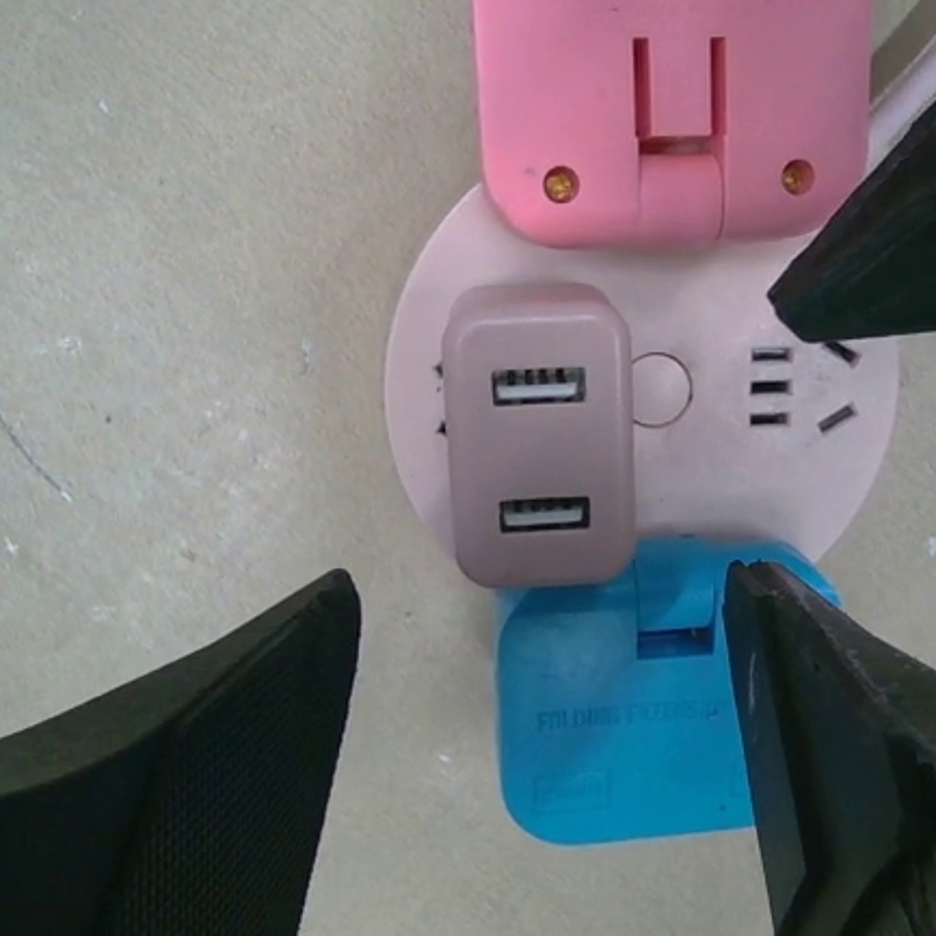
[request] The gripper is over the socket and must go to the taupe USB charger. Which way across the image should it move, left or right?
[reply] left
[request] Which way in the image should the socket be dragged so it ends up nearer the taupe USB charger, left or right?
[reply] left
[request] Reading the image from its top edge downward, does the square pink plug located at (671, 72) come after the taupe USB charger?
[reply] no
